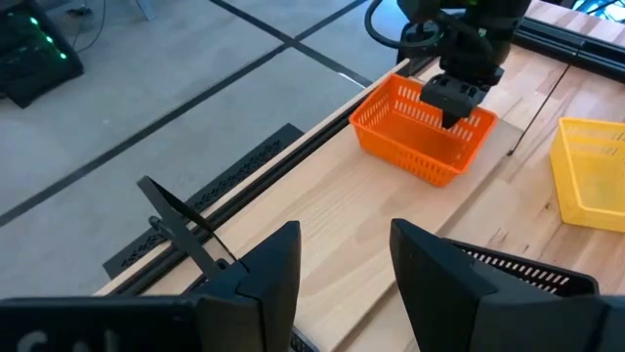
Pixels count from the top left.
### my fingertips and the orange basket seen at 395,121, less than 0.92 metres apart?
Yep

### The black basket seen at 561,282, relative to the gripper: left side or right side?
right

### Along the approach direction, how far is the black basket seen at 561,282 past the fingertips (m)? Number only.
0.185

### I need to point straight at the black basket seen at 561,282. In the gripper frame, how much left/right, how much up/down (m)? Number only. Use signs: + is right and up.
[0.255, -0.165]

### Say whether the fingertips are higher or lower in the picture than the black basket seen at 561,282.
Higher

